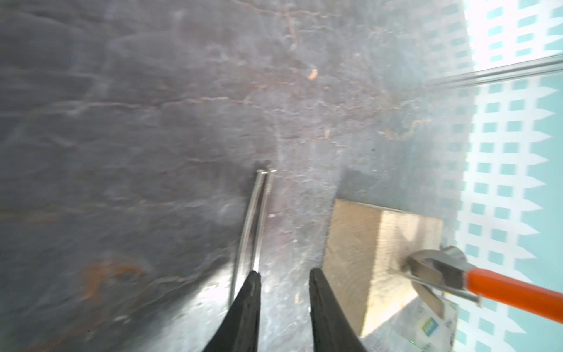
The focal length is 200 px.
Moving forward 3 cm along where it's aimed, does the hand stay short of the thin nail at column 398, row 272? yep
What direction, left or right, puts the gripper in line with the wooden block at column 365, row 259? right
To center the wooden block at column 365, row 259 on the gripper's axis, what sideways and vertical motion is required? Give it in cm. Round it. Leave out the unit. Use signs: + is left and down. (-6, 2)
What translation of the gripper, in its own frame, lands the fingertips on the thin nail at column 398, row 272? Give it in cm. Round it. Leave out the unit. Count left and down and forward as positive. (-9, 5, 4)
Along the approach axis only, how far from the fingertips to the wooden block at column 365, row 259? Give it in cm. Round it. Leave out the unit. 3
